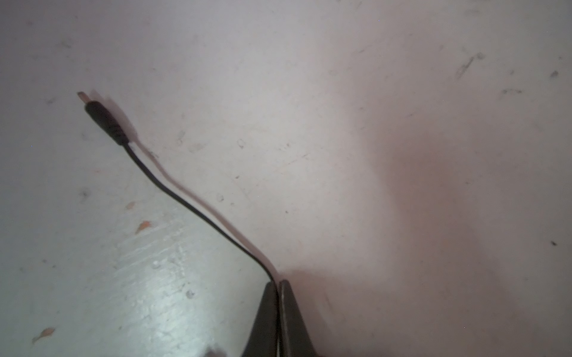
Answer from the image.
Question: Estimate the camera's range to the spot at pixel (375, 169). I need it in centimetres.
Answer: 10.8 centimetres from the camera.

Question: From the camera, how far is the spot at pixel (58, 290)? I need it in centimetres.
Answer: It's roughly 9.9 centimetres from the lens.

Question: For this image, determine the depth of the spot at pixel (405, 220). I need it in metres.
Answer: About 0.105 metres from the camera.

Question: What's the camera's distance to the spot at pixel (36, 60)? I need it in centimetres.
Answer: Approximately 11.4 centimetres.

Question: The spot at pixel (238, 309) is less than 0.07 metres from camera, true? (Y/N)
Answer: N

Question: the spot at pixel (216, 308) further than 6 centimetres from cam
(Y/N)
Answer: Y

